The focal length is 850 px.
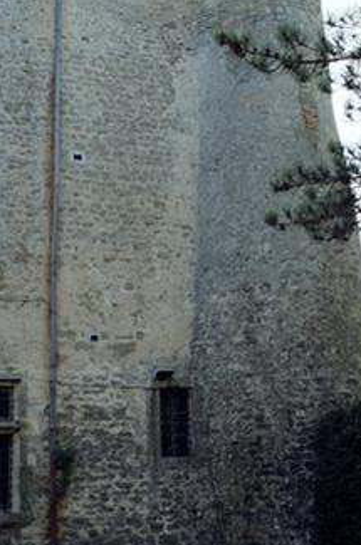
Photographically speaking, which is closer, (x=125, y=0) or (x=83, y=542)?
(x=83, y=542)

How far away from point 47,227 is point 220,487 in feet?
15.5

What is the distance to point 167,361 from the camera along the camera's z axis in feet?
43.5

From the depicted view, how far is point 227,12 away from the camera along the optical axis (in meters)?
14.4

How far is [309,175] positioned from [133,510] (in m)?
7.36

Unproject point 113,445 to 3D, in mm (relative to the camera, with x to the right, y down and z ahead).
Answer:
(-1001, 2574, 12653)

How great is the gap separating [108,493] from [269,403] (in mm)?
2701

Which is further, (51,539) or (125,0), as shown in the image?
(125,0)

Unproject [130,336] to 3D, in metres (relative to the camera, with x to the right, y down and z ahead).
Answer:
(-0.78, 0.99, 13.18)

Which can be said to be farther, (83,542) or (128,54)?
(128,54)

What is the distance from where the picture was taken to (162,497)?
12.7 meters

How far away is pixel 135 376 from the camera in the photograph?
1304 cm

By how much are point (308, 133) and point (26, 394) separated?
19.8 ft

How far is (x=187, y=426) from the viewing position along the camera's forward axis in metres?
13.2

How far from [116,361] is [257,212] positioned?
317cm

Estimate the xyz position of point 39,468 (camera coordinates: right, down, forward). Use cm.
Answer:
(-203, 283, 1223)

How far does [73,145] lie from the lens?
13.5 m

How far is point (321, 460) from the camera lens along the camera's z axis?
38.8 feet

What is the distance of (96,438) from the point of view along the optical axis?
495 inches

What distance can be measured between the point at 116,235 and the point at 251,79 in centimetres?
339

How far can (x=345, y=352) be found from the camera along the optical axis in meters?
12.6
